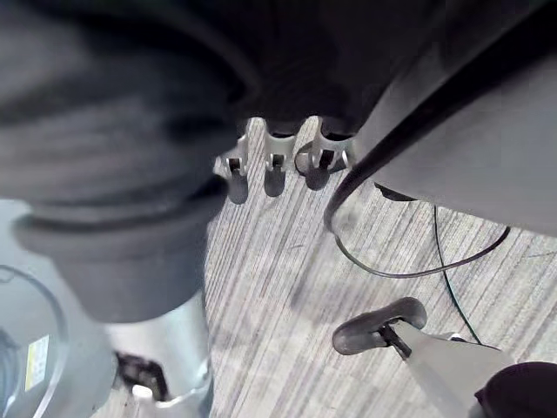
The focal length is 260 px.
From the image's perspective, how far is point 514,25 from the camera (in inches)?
1.93

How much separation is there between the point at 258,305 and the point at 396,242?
328 mm

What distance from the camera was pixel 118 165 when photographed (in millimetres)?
44

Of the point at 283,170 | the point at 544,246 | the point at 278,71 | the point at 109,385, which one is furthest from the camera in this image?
the point at 109,385

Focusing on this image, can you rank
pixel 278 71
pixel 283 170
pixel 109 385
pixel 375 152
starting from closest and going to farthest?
pixel 278 71 < pixel 375 152 < pixel 283 170 < pixel 109 385

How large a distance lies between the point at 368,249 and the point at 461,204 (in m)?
0.453

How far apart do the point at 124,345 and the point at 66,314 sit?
483 millimetres

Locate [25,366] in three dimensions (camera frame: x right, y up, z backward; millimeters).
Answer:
(-367, -218, -382)

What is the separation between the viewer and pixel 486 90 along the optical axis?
0.062m

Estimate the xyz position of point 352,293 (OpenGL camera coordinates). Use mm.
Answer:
(173, -156, -562)

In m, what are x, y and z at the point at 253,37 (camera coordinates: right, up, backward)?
(-0.003, 0.030, -0.043)

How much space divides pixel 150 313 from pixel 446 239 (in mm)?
584

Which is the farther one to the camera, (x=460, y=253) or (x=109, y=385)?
(x=109, y=385)

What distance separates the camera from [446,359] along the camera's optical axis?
35.8cm

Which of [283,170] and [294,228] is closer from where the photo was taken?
[283,170]

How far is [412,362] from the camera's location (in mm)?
415

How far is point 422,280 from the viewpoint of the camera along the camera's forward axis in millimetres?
533

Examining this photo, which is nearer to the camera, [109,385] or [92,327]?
[92,327]

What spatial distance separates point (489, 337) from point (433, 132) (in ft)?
2.118

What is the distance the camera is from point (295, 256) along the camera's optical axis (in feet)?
1.871

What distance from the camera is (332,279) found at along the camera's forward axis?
22.22 inches

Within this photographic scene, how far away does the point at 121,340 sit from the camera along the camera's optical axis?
6.4 centimetres

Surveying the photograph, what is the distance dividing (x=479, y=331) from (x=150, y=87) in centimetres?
70.3
